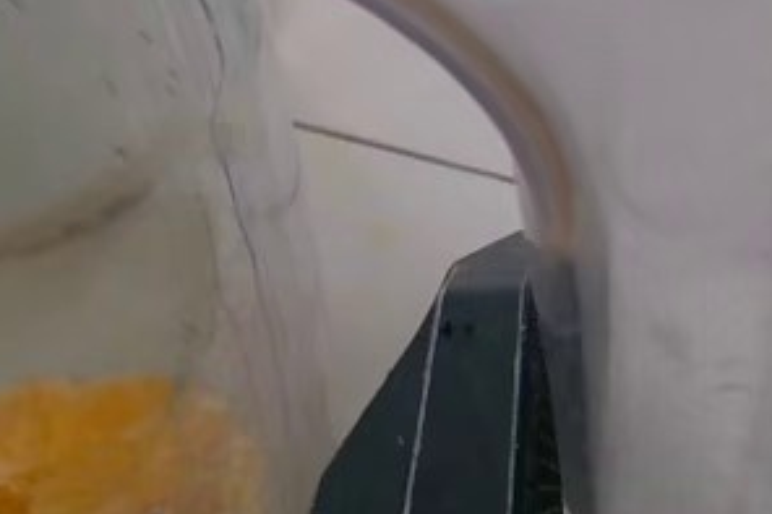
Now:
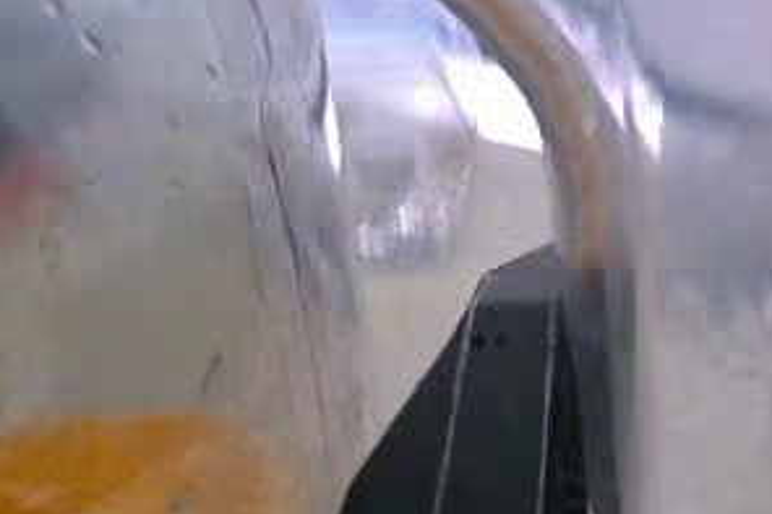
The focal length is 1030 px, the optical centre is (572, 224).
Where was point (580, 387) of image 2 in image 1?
on the gripper
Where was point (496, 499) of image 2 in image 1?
on the gripper
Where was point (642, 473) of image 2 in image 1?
moved
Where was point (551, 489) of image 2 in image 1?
on the gripper
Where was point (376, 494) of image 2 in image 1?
on the gripper
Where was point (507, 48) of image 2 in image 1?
moved
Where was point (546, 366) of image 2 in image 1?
on the gripper
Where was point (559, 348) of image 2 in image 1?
on the gripper
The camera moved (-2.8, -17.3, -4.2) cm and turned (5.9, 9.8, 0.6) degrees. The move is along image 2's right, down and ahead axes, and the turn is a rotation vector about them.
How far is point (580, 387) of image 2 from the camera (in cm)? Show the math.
Same point in image 1: it moves with the camera, so can't triangulate
Estimated depth ~ 7.5 cm
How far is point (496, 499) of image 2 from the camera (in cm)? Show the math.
Same point in image 1: it moves with the camera, so can't triangulate
Estimated depth ~ 6.3 cm
